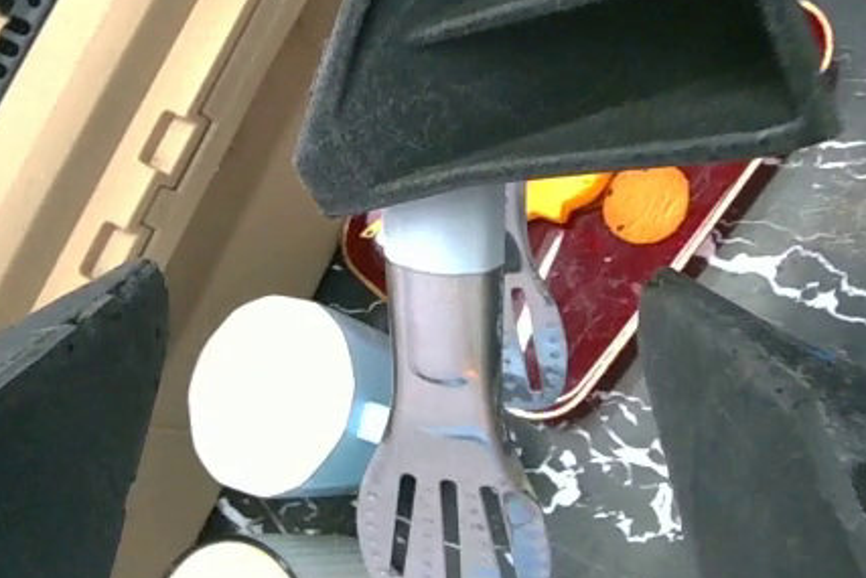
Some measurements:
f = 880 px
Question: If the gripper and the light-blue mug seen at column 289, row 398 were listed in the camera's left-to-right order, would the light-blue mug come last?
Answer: no

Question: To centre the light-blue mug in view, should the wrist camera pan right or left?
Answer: left

